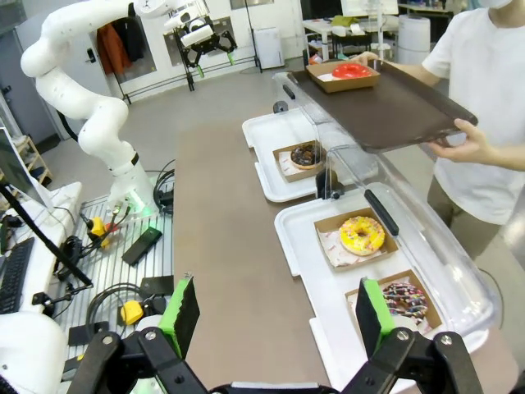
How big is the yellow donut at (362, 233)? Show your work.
True size ~ 9.2 cm
Opposite edges: (340, 236), (384, 236)
Size in the image = 384 - 340 = 44 px
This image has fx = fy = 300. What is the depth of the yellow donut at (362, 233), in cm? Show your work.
Depth = focal length * true size / size in the image = 300 * 9.2 / 44 = 62.7 cm
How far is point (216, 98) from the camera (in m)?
3.385
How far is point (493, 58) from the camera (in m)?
0.420
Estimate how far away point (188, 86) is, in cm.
393.2
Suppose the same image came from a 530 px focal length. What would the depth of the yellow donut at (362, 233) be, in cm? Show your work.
Depth = focal length * true size / size in the image = 530 * 9.2 / 44 = 110.8 cm
